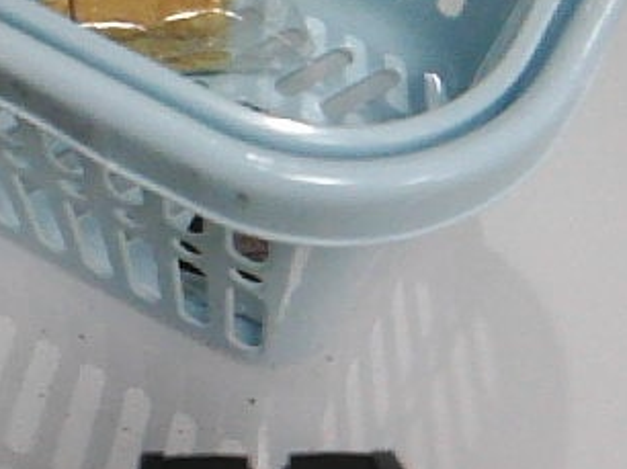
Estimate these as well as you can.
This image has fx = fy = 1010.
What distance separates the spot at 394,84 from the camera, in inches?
17.1 inches
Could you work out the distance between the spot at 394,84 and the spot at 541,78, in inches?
9.0 inches
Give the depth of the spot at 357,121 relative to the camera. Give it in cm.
42.3 centimeters
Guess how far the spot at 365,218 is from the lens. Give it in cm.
19.8 centimeters
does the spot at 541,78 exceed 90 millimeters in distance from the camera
yes
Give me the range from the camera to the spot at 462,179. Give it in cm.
19.7 centimeters
